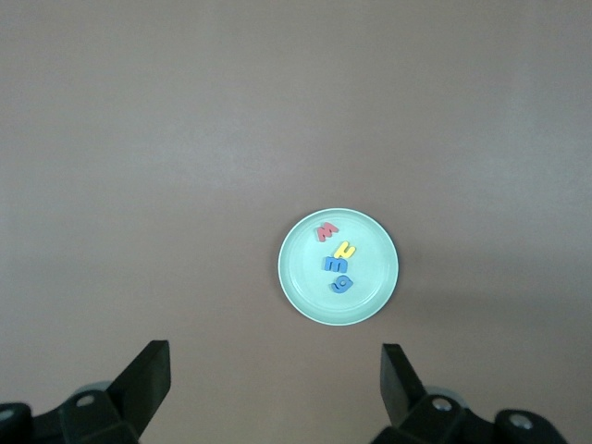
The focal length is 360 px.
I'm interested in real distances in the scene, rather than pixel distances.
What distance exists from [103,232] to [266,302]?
0.328 metres

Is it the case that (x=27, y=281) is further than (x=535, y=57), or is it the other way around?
(x=27, y=281)

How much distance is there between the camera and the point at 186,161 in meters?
0.631

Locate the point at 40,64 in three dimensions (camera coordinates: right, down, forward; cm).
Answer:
(-46.3, -29.0, 63.7)

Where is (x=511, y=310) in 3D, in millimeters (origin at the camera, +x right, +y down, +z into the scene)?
(363, 144, 607)

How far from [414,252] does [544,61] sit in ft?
1.202

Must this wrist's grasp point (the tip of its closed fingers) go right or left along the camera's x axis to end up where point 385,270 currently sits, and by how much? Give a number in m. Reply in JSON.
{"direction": "right", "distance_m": 0.156}

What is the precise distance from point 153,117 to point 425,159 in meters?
0.477

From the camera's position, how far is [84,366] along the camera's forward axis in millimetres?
683

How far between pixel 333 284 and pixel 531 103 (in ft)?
1.439

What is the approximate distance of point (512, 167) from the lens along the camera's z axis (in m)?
0.586

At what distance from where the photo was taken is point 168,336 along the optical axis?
663 mm

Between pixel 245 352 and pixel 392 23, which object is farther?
pixel 245 352

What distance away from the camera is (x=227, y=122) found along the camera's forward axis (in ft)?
2.031

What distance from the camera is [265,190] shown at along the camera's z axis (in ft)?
2.048

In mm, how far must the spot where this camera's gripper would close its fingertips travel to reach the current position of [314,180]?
474

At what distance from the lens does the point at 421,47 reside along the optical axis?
1.909ft

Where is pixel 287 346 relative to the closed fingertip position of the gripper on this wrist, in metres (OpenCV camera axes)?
(-0.011, 0.155, 0.481)

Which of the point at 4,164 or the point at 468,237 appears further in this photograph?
the point at 4,164

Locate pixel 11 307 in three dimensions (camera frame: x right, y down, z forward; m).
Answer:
(-0.553, 0.157, 0.684)

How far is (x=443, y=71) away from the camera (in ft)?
1.910

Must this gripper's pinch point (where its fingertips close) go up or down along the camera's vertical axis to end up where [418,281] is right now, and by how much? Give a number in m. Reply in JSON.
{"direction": "down", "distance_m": 0.034}

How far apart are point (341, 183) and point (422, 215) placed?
0.146 metres

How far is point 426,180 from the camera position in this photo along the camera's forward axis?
0.600m

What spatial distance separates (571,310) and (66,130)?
936 mm
